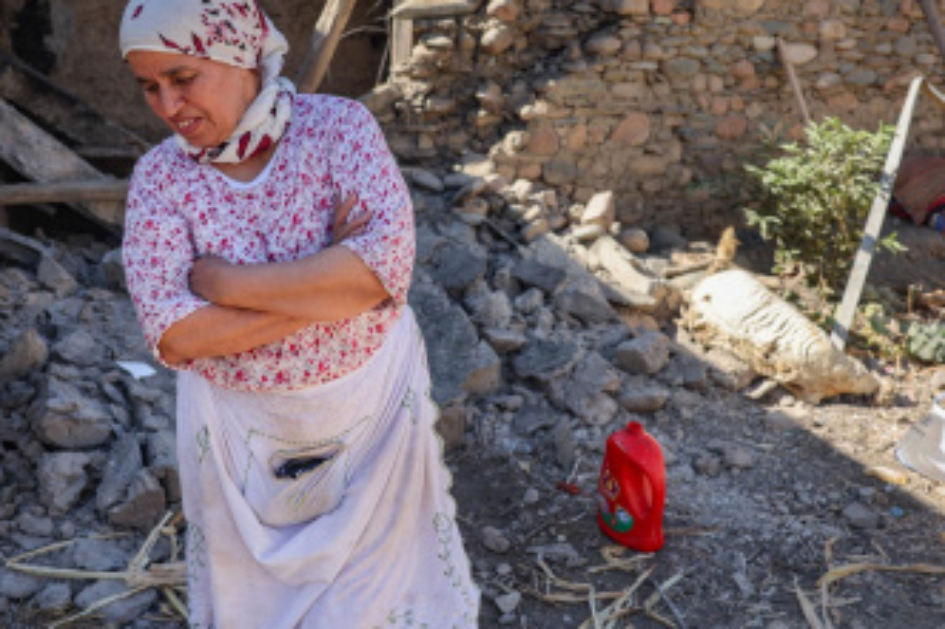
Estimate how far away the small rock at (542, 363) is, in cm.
450.0
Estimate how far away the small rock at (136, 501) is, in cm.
312.7
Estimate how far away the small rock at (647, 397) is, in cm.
446.1
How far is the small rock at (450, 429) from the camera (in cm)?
397.9
